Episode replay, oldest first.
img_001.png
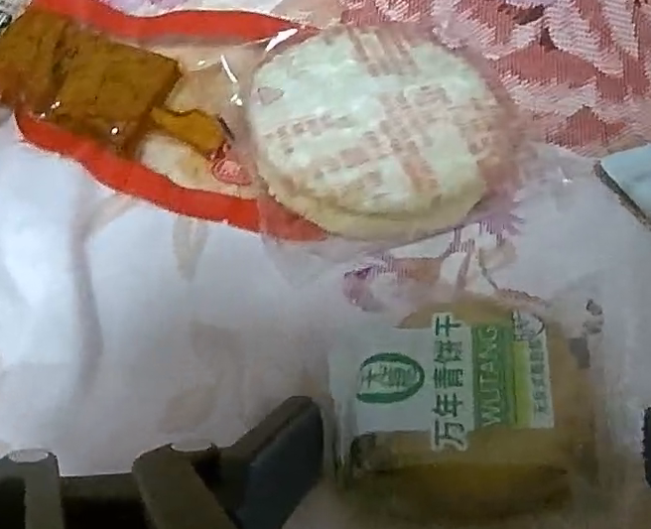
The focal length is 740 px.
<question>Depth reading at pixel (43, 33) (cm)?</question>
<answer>23.2</answer>
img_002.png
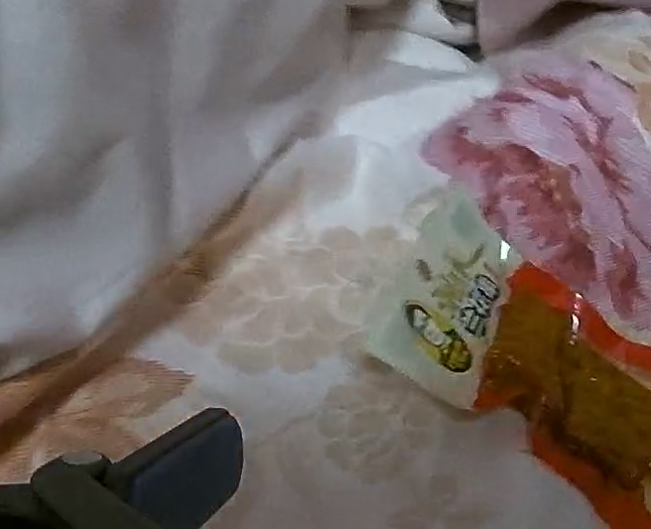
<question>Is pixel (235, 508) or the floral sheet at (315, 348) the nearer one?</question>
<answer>pixel (235, 508)</answer>
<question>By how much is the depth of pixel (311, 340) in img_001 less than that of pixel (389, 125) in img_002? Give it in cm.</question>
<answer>12.5</answer>
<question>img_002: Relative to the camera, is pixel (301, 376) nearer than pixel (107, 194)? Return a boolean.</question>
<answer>false</answer>
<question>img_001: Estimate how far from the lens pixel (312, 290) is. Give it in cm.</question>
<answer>18.9</answer>
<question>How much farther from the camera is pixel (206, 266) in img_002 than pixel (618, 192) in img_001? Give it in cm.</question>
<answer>3.4</answer>
